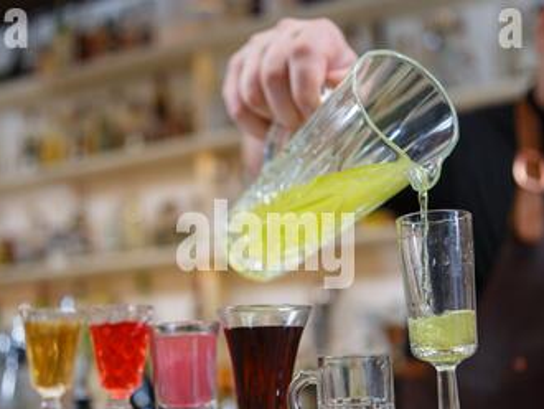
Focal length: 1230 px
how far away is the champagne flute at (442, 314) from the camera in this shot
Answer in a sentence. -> Its depth is about 70.2 centimetres.
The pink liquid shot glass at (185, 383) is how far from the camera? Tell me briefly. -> About 75.9 centimetres.
